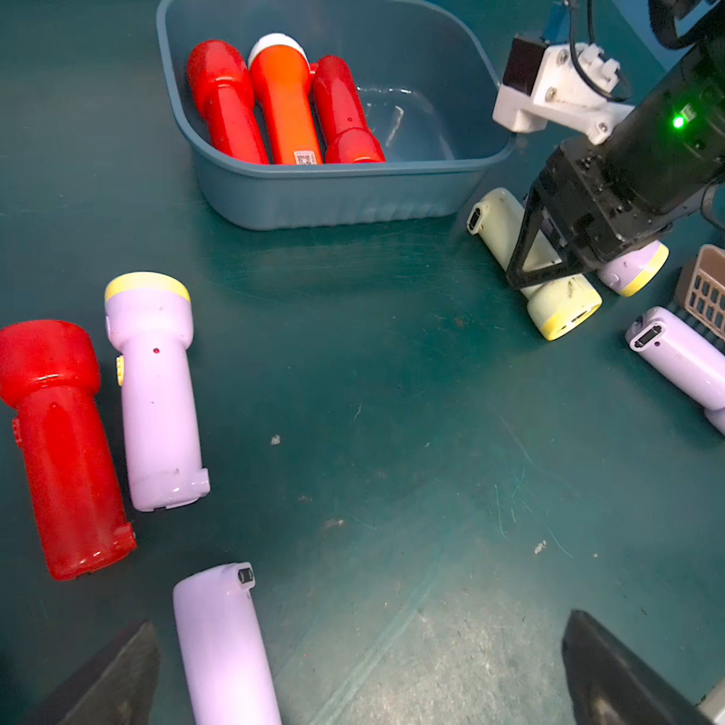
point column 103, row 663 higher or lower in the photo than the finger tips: lower
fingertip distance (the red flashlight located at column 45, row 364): 189 millimetres
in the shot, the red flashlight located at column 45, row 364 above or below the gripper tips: above
